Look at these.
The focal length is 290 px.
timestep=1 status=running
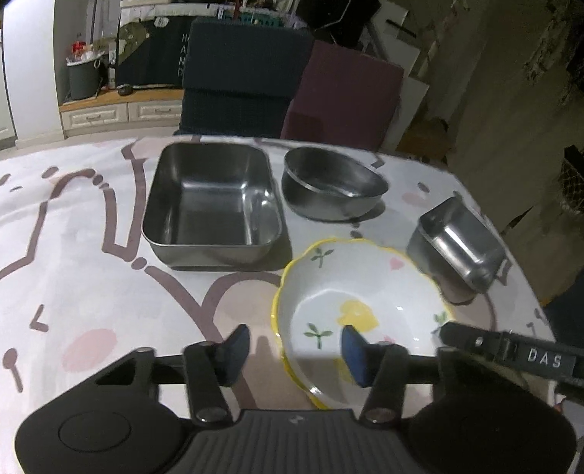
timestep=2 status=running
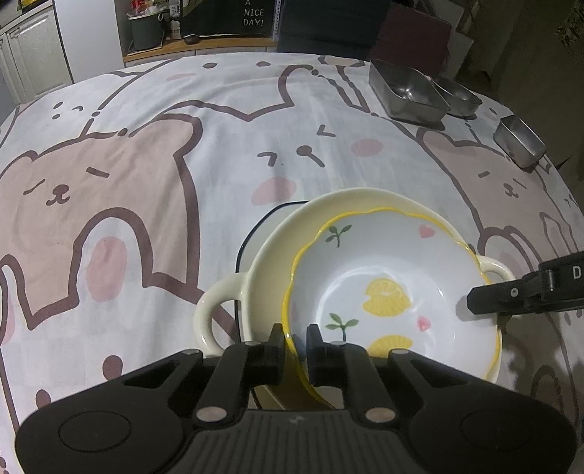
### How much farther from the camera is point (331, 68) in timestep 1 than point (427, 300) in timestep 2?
50.9 inches

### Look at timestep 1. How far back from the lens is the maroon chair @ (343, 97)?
65.5 inches

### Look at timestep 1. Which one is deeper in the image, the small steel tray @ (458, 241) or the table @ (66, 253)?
the small steel tray

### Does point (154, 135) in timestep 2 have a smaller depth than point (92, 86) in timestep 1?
yes

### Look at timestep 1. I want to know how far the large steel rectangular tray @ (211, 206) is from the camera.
11.2 inches

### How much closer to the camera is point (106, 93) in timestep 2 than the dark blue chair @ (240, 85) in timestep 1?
20.2 inches

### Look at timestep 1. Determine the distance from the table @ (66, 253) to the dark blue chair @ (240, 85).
33.5 inches

